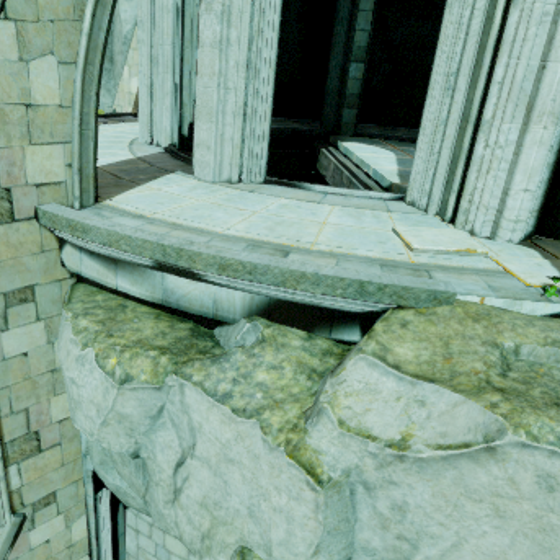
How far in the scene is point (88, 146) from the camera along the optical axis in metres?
5.98

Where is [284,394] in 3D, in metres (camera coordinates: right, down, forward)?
(0.02, 0.96, 4.34)

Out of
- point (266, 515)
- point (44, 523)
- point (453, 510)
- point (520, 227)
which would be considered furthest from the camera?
point (44, 523)

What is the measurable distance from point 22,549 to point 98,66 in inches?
262

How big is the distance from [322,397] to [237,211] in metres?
3.33

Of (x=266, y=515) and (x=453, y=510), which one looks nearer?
(x=453, y=510)

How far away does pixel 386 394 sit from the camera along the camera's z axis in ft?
12.2

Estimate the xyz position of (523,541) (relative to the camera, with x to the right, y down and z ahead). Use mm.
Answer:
(1425, 1563, 3211)

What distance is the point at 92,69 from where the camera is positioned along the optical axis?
18.8 feet

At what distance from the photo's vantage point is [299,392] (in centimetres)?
436

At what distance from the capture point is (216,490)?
14.4 ft

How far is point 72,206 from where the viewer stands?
6.09 meters

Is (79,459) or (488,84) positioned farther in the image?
(79,459)

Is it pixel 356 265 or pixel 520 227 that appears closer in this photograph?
pixel 356 265

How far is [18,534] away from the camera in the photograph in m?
6.89

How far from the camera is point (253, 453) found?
4.02 meters

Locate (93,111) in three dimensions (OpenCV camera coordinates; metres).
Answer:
(-2.16, -1.92, 5.90)

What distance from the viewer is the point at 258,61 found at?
24.9 feet

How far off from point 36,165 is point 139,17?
6.13m

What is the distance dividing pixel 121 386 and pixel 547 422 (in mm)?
3268

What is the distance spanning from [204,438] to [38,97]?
3.96 metres

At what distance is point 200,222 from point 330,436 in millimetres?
3119

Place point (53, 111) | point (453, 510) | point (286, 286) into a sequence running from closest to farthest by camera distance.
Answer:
point (453, 510) → point (286, 286) → point (53, 111)
